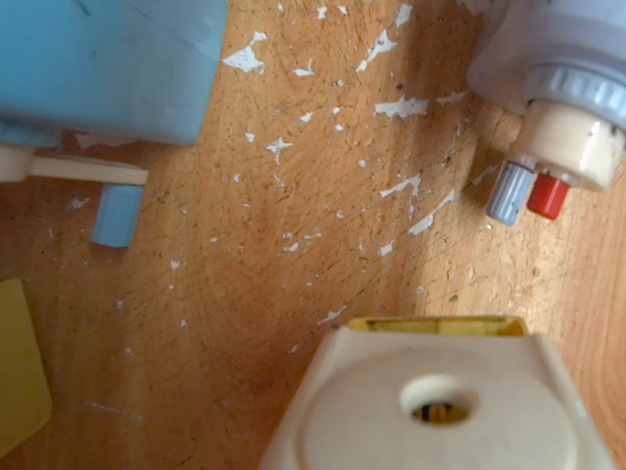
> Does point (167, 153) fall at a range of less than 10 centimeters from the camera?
nope
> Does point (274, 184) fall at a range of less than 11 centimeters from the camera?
nope
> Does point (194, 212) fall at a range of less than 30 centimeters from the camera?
yep
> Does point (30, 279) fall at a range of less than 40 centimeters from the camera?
yep
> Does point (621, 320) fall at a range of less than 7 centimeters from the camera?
nope
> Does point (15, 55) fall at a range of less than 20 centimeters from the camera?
yep
